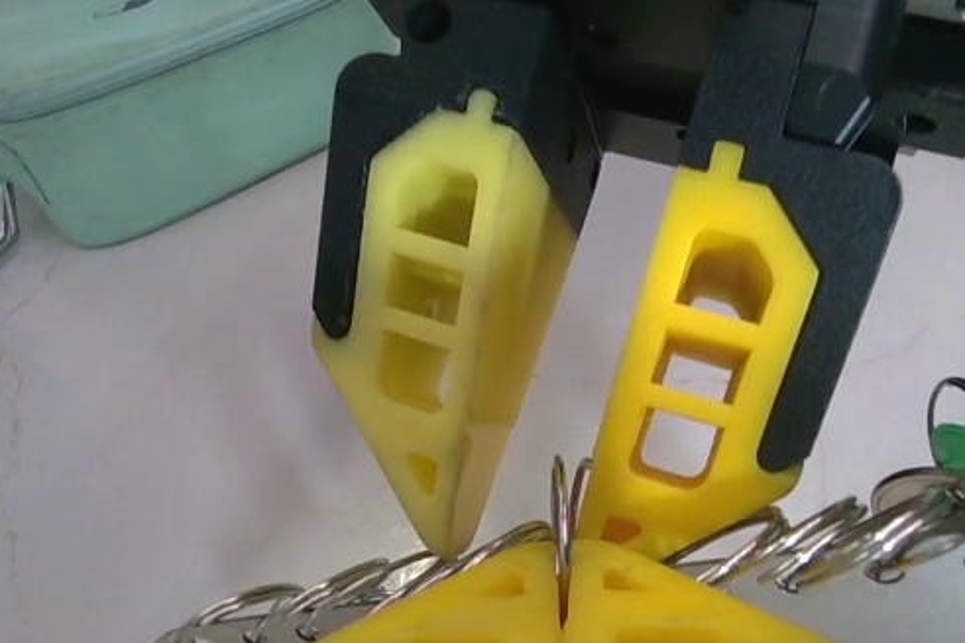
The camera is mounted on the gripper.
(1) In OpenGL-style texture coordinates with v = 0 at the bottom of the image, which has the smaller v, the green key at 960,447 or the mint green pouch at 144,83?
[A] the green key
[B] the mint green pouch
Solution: A
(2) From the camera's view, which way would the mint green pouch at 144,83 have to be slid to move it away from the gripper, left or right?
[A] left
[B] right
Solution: A
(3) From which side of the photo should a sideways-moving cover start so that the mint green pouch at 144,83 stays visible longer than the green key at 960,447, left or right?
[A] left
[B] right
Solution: B
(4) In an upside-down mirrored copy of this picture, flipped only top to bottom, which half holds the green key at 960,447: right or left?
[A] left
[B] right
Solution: B
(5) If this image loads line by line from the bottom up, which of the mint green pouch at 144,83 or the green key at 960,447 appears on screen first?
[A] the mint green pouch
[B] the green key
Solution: B
